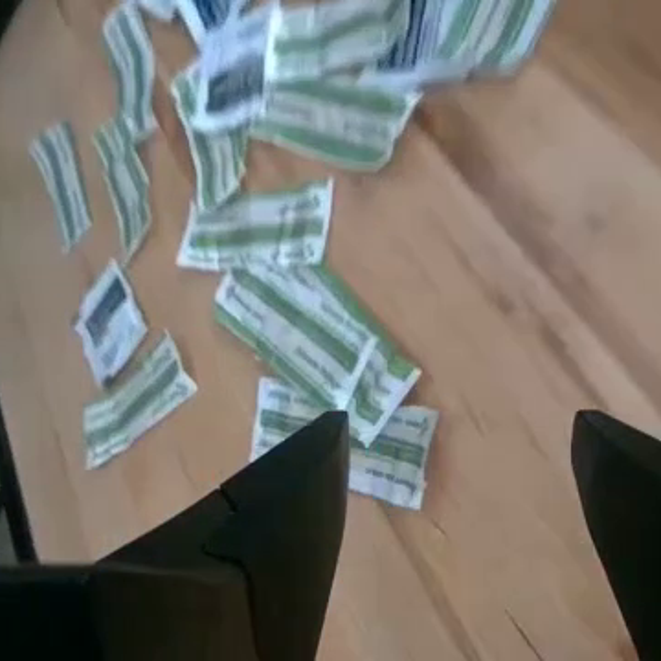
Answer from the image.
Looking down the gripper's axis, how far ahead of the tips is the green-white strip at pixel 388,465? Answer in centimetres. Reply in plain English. Close to 7.9 cm.
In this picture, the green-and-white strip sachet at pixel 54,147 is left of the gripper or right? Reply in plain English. That's left.
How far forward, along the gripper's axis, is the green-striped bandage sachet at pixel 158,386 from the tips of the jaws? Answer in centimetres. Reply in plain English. Close to 15.8 cm.
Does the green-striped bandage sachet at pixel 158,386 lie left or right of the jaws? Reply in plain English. The answer is left.
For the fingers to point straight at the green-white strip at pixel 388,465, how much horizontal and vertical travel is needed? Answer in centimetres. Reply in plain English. 1.9 cm to the left and 5.9 cm down should do it.
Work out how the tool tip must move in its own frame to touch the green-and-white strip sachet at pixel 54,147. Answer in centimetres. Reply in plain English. Using the gripper's own axes, the move from the fingertips to the green-and-white strip sachet at pixel 54,147 is 23.5 cm to the left, 3.4 cm up and 28.8 cm forward.
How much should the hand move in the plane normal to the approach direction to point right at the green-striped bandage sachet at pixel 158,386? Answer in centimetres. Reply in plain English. The alignment correction needed for the green-striped bandage sachet at pixel 158,386 in gripper coordinates is 13.1 cm to the left and 6.8 cm down.
